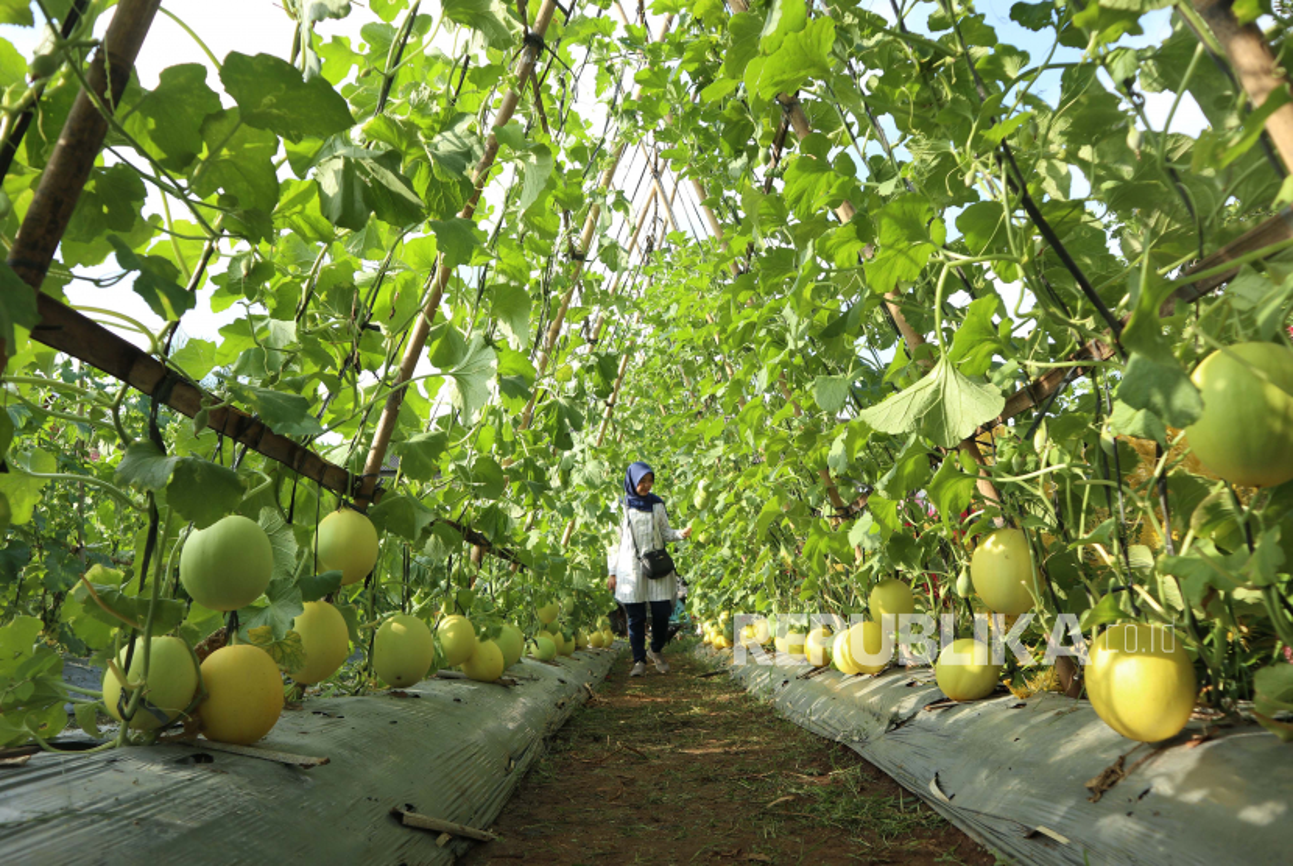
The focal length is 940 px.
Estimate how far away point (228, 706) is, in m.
1.970
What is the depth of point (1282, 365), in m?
1.499
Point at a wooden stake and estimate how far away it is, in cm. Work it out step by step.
Position in the image: (584, 249)
Endpoints: (519, 427), (672, 13)
Span in the image = √((672 - 519)² + (427 - 13)²) = 441 px
Real span ≈ 209.6 cm
Distance = focal length × real span / span in the image = 940 × 209.6 / 441 = 446.8 cm
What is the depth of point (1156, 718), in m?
1.868
